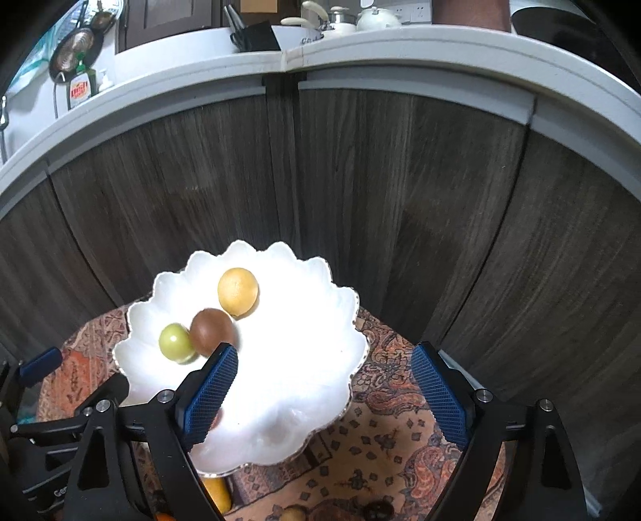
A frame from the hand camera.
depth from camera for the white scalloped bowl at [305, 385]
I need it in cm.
24 centimeters

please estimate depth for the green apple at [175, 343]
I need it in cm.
23 centimeters

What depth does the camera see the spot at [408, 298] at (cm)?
34 centimeters

